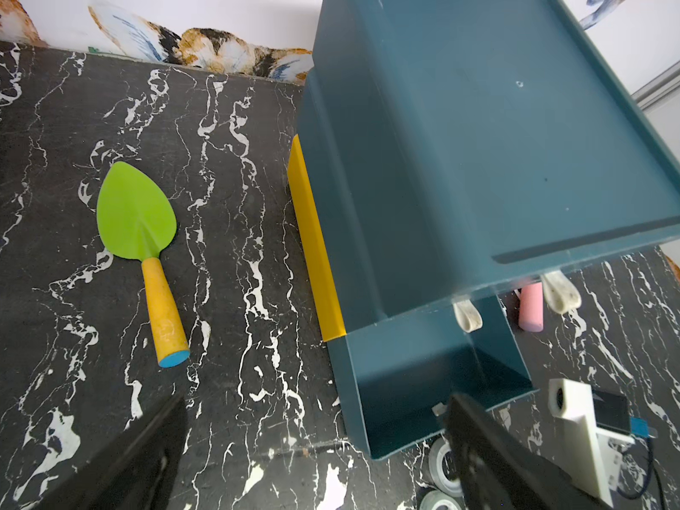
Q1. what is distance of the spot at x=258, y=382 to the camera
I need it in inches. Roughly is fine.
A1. Approximately 11 in

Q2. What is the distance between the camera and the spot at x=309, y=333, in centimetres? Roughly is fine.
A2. Approximately 31 cm

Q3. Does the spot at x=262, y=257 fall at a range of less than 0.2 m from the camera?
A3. Nope

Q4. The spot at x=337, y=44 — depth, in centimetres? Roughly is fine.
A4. Approximately 19 cm

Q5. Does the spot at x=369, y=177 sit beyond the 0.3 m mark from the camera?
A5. Nope

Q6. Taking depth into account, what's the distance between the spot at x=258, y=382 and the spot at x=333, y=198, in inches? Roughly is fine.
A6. Approximately 7 in

